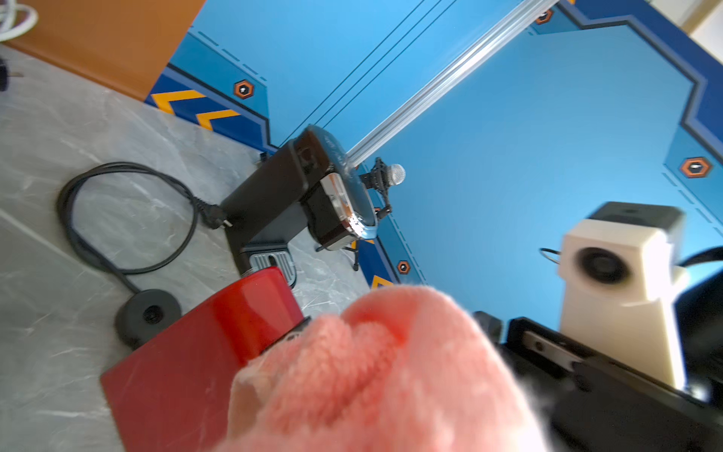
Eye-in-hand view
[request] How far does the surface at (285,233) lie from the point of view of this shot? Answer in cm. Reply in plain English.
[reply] 49.4 cm.
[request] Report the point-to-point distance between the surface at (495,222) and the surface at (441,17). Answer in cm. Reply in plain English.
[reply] roughly 51.4 cm
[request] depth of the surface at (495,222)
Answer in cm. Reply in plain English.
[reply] It's about 71.7 cm away.
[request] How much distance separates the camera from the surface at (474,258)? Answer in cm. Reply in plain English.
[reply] Somewhere near 73.4 cm.
